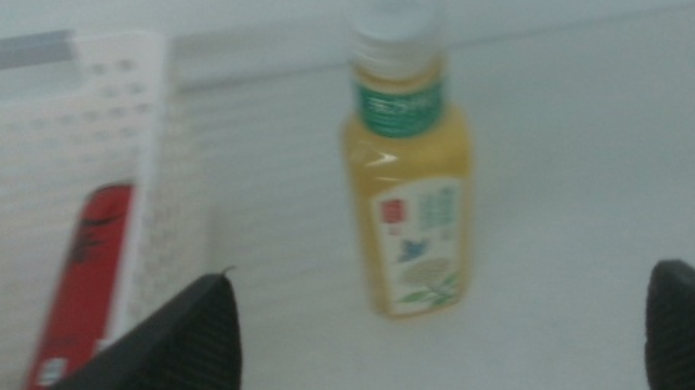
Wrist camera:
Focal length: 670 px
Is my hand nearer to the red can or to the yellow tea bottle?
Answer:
The yellow tea bottle.
